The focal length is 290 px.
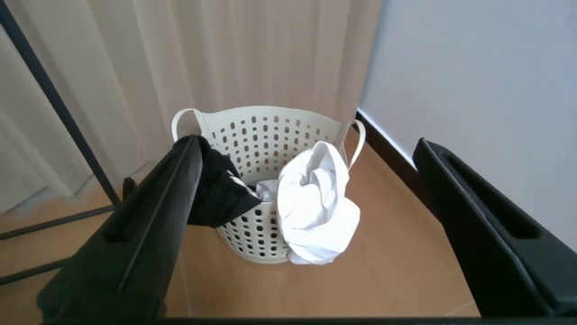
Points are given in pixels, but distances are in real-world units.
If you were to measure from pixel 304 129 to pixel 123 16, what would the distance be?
57.0 cm

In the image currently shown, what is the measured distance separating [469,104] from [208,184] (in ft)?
2.376

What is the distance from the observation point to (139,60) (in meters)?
0.831

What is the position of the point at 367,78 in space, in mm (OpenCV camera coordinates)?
(324, -346, 1201)

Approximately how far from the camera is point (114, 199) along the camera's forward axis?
84.1 centimetres

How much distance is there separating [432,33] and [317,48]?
1.199 ft

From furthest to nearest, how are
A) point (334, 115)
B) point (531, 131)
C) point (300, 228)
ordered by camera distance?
point (334, 115) > point (531, 131) > point (300, 228)

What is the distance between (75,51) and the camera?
2.505 feet

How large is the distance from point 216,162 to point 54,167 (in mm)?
634

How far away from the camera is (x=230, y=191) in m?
0.594

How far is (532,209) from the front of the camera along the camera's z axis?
2.364 feet

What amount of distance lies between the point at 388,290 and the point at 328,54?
0.806 meters

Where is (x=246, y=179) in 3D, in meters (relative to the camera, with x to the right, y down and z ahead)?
(-0.146, 0.058, 1.031)

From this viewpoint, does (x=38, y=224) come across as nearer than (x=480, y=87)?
No

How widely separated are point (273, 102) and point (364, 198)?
0.497 m

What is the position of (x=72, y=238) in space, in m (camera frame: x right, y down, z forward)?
(-0.679, 0.239, 0.912)

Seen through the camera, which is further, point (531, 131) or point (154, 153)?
point (154, 153)

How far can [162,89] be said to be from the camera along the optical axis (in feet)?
2.982

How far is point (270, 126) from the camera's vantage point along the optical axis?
934 millimetres

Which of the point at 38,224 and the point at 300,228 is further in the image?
the point at 38,224

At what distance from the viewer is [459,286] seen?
0.854 meters

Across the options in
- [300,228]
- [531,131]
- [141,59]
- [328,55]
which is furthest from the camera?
[328,55]

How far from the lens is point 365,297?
0.816 m
